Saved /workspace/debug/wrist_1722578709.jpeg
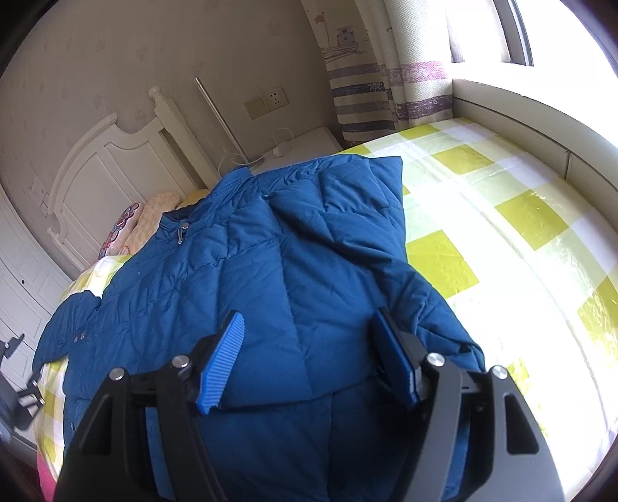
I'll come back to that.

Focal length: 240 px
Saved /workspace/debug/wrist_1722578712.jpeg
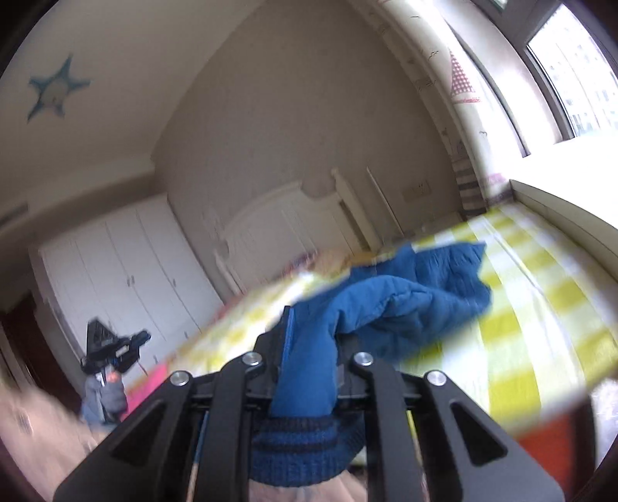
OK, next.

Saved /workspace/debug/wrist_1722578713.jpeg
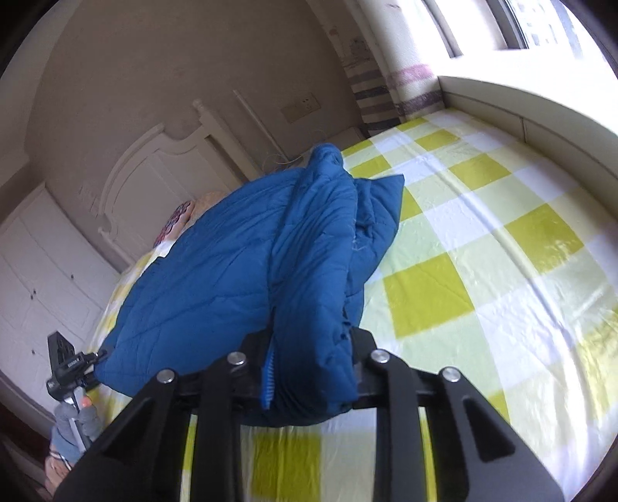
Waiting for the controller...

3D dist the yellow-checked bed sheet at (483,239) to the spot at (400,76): 36.6 cm
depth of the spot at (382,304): 17.3 cm
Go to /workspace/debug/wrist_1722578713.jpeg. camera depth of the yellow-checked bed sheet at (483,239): 15.3 cm
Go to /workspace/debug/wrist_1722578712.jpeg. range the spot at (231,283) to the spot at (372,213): 155.5 cm
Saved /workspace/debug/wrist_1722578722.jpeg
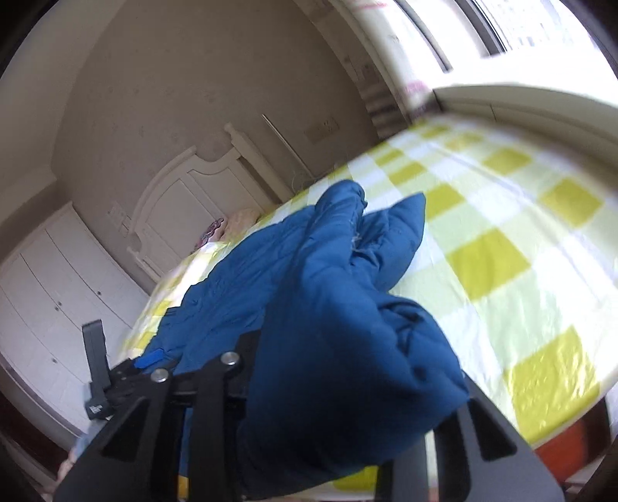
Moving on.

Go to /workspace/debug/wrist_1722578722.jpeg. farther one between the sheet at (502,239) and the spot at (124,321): the spot at (124,321)
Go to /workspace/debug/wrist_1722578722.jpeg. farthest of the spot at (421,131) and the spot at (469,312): the spot at (421,131)
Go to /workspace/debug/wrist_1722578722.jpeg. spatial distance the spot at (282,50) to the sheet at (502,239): 130.0 cm
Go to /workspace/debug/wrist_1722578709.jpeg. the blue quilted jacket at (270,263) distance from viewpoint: 17.9 cm
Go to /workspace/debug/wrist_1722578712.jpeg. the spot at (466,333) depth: 25.7 cm
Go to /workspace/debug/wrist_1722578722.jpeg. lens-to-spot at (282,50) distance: 88.5 cm
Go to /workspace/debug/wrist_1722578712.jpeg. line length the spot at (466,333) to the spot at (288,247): 159.5 cm
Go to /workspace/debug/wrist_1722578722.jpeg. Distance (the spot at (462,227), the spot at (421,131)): 35.7 cm
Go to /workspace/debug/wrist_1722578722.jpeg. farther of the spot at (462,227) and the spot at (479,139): the spot at (479,139)
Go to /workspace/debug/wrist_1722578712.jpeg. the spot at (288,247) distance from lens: 180.3 cm
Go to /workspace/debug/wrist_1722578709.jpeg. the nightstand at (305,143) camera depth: 83.4 cm
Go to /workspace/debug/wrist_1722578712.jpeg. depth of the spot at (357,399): 6.8 cm
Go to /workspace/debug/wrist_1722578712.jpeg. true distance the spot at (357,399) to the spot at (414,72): 123.7 cm
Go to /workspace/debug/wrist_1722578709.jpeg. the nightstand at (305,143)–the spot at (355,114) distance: 25.9 cm
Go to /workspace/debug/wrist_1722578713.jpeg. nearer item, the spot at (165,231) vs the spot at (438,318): the spot at (438,318)
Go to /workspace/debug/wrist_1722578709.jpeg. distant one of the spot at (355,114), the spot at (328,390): the spot at (355,114)
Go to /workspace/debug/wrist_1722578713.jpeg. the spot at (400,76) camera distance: 32.8 cm
